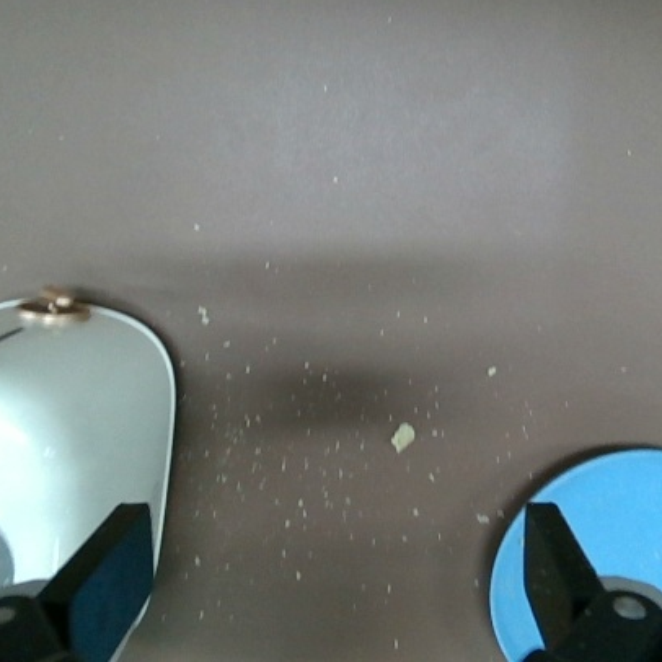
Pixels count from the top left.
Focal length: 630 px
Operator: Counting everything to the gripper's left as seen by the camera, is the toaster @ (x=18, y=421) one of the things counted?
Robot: Yes
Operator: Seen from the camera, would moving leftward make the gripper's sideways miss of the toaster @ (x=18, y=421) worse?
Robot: No
